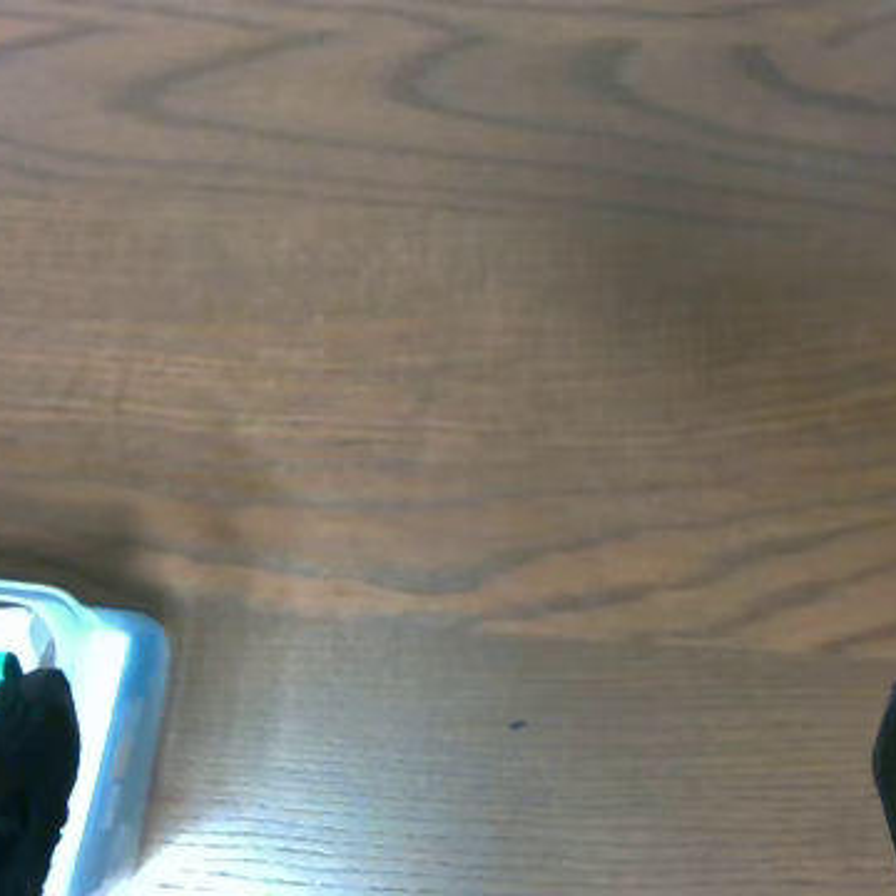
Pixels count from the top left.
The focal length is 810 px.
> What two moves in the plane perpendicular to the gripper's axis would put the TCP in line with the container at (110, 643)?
0.143 m left, 0.129 m down
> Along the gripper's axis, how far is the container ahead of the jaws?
roughly 0.180 m
